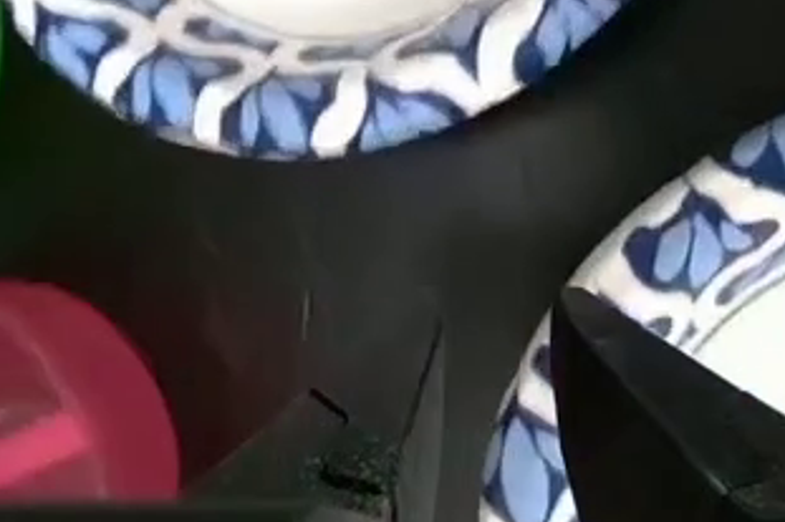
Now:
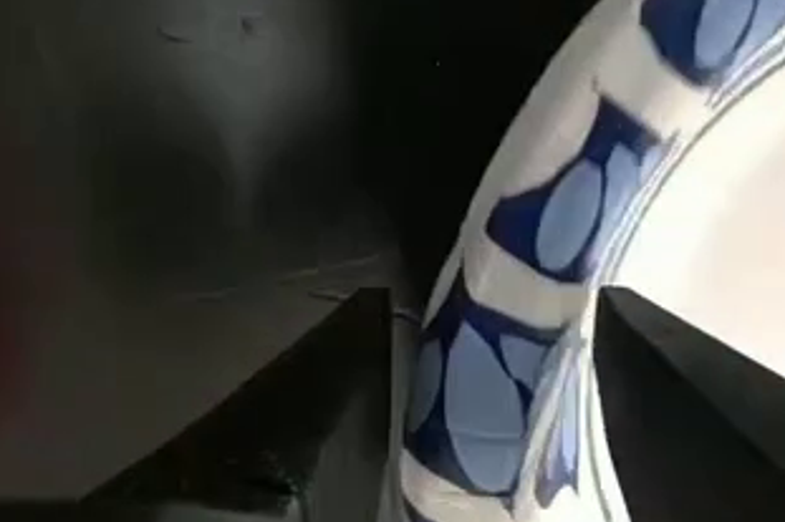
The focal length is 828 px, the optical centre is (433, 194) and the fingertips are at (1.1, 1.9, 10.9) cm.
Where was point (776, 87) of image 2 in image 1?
[777, 295]
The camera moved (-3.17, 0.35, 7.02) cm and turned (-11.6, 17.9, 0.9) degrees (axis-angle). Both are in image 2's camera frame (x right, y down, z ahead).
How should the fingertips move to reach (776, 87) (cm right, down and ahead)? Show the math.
Same point in image 1: (777, 295)
Lens distortion: small
Without the rotation = (777, 295) rotated by (11.6, -17.9, -0.9) degrees = (499, 121)
Shift in x = 499 − 776 = -277 px
Pixels from centre = 499 − 433 = 66 px
Depth = (focal length × move right − pixels from centre × move ahead) ÷ shift = (828 × (-3.17) − 66 × 7.02) ÷ (-277) = (-2624.76 − 463.32) ÷ (-277) = -3088.08 ÷ (-277) = 11.1 cm
Right of the camera = (x − centre x) × depth ÷ focal length = (776 − 433) × 11.1 ÷ 828 = 4.6 cm
Down from the camera = (y − centre y) × depth ÷ focal length = (87 − 194) × 11.1 ÷ 828 = -1.4 cm
From the fingertips = (right, down, depth) − fingertips = (4.6, -1.4, 11.1) − (1.1, 1.9, 10.9) = (3.5, -3.3, 0.2) cm
Between the fingers? no
